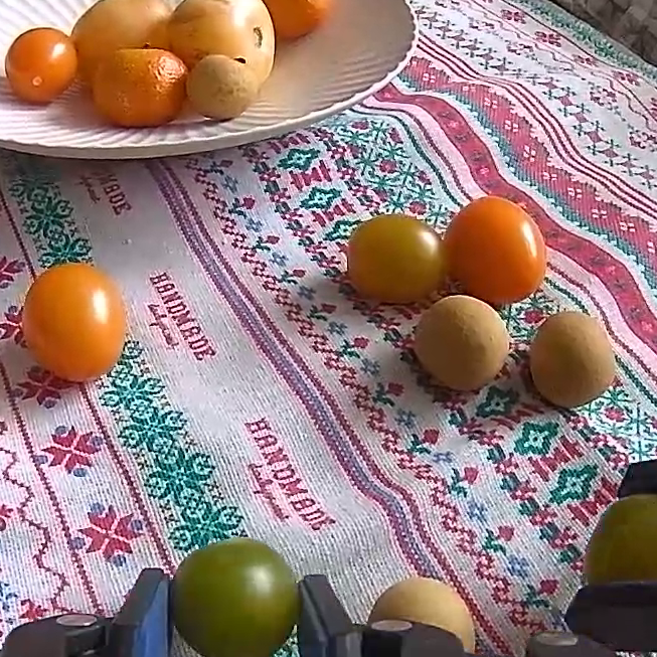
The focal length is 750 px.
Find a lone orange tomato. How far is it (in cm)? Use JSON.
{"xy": [73, 320], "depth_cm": 21.1}
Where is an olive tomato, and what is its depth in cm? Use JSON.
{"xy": [395, 258], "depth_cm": 22.6}
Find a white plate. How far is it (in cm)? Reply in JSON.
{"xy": [355, 61], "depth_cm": 27.9}
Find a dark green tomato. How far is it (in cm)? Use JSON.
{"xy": [237, 602], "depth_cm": 14.7}
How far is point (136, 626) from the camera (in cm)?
11.8
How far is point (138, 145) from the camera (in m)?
0.229
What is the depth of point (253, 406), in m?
0.217
